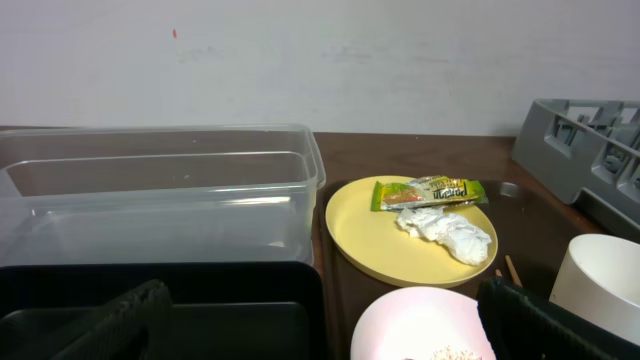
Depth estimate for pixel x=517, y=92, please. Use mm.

596 mm.

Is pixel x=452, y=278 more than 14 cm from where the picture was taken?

Yes.

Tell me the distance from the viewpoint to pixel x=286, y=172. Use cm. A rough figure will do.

It's 40 cm away.

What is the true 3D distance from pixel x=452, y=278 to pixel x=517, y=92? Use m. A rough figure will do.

Estimated: 0.45 m.

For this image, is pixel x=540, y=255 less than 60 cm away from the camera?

Yes.

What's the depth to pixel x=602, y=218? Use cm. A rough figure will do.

Roughly 39 cm from the viewpoint.

